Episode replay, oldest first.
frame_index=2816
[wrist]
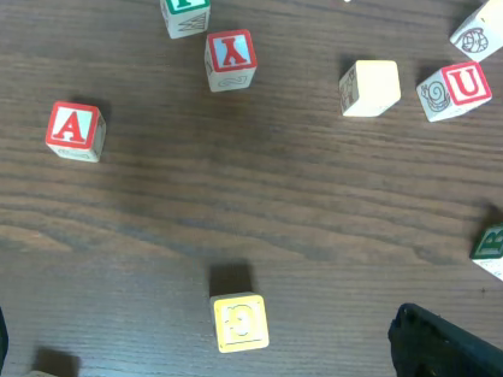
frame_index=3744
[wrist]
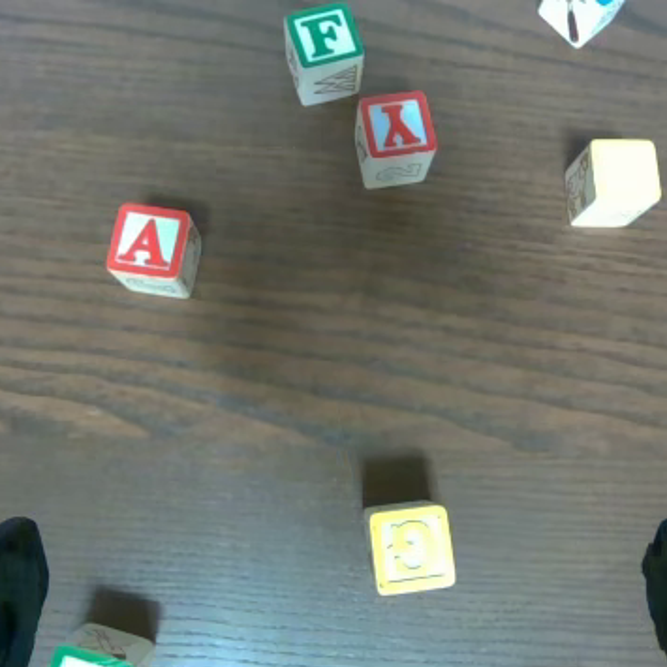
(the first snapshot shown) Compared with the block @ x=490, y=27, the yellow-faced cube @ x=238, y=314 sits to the left in the photo.
